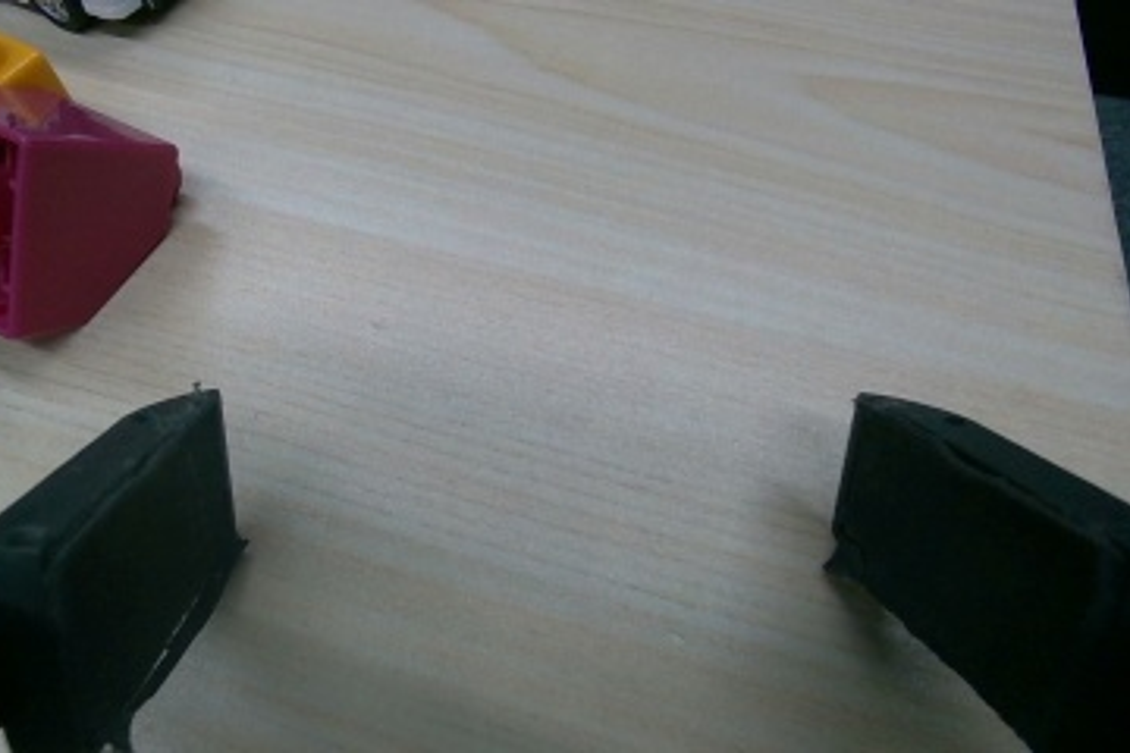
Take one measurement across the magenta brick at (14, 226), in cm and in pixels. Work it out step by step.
Actual size ~ 4.1 cm
Endpoints: (0, 333), (32, 93)
Size in the image = sqrt((32 - 0)**2 + (333 - 93)**2) = 242 px
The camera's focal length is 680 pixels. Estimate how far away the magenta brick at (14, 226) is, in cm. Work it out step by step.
Distance from the camera = focal length * actual size / size in the image = 680 * 4.1 / 242 = 11.5 cm
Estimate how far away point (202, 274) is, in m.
0.122
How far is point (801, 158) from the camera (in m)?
0.133
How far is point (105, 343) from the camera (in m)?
0.115
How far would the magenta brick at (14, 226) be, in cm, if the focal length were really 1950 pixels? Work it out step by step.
Distance from the camera = focal length * actual size / size in the image = 1950 * 4.1 / 242 = 33.0 cm
